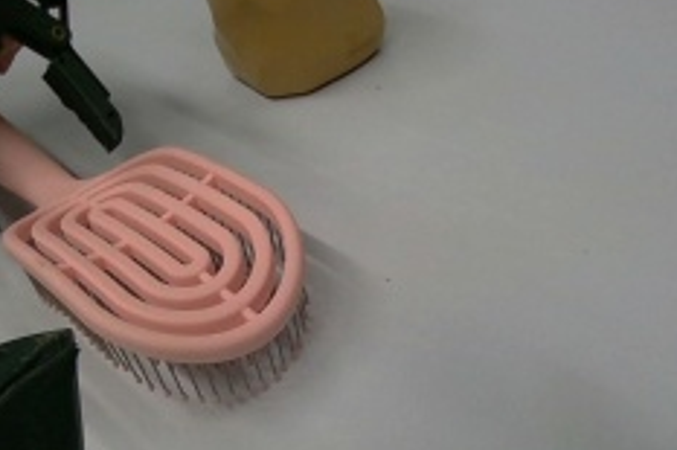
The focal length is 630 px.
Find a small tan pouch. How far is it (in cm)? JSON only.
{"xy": [297, 15], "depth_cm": 28.1}
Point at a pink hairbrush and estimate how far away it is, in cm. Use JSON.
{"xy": [155, 248], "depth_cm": 19.9}
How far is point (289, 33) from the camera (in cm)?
28.5
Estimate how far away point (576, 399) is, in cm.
17.1
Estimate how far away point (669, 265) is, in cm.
19.5
